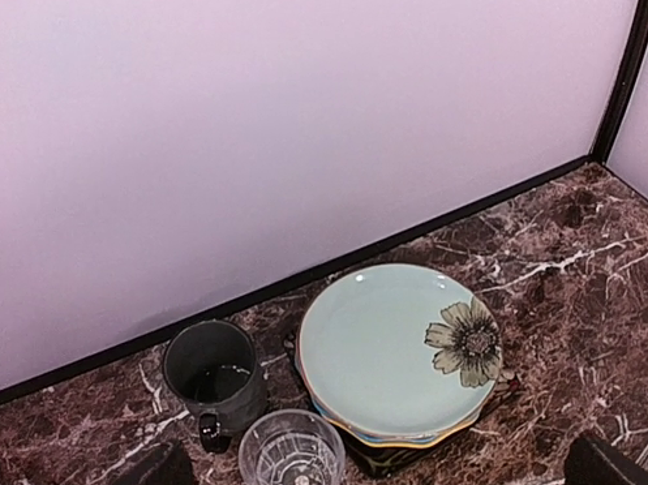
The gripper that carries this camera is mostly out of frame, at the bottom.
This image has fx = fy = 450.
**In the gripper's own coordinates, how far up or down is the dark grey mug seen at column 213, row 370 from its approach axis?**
229 mm down

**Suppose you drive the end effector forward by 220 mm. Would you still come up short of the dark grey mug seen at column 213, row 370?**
Yes

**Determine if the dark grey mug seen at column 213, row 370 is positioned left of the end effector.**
Yes

